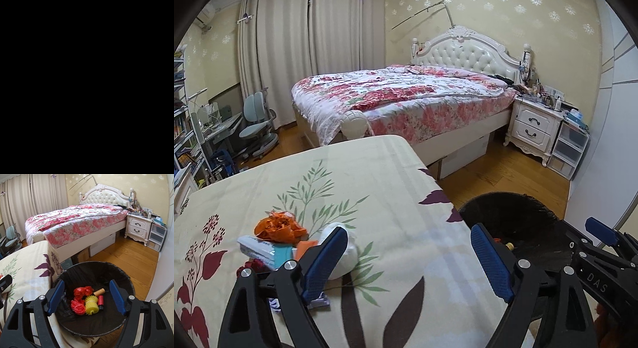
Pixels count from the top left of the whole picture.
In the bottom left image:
Pixel <123, 269> farther than pixel <53, 237> by? [mm] A rough figure will do.
The front-to-back separation from pixel <53, 237> back to pixel <123, 269> is 355 mm.
Which object, pixel <145, 254> or the black-lined trash bin at <126, 275>, has more distance to the camera?
Between pixel <145, 254> and the black-lined trash bin at <126, 275>, the object deeper in the scene is pixel <145, 254>.
how far apart the black-lined trash bin at <126, 275> and pixel <30, 224>
[mm] A rough figure will do.
The black-lined trash bin at <126, 275> and pixel <30, 224> sit about 1373 mm from each other.
Give the depth of pixel <54, 264> relative to the camera. [mm] A rough figure will do.
Pixel <54, 264> appears at a camera distance of 358 mm.
